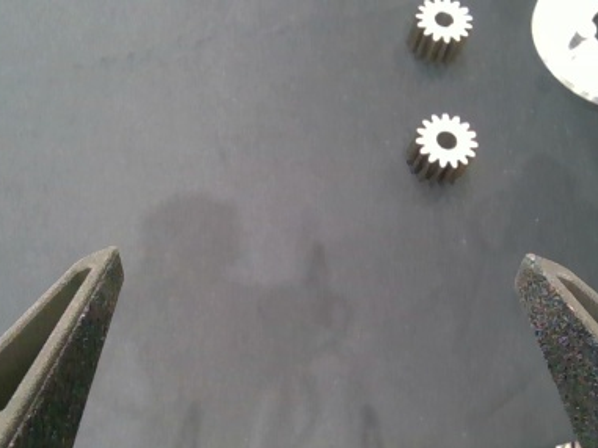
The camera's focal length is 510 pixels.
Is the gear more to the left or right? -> Right.
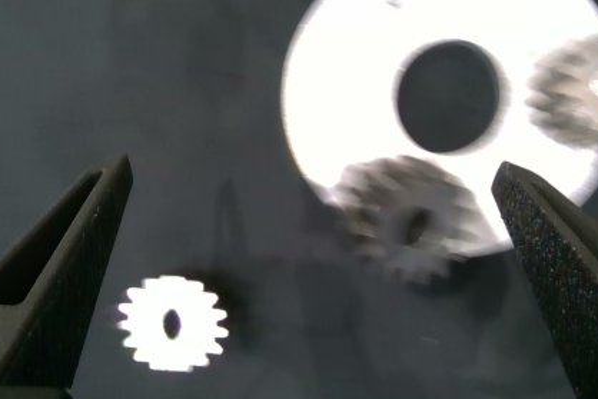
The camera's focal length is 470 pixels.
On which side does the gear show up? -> Left.
